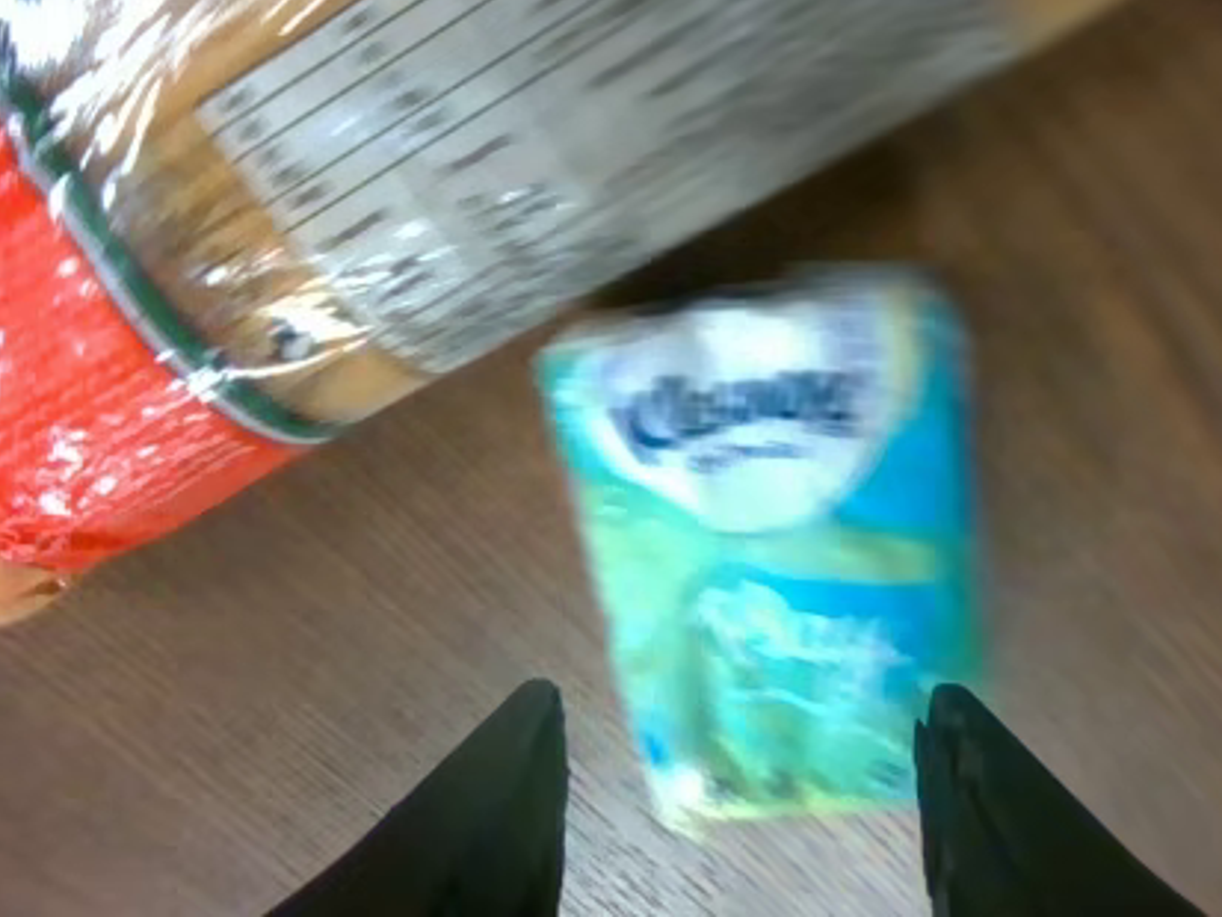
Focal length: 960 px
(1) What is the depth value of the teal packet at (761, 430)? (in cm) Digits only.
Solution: 11.7
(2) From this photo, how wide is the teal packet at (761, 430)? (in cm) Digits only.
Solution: 4.9
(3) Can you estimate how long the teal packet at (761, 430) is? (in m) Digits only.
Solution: 0.072
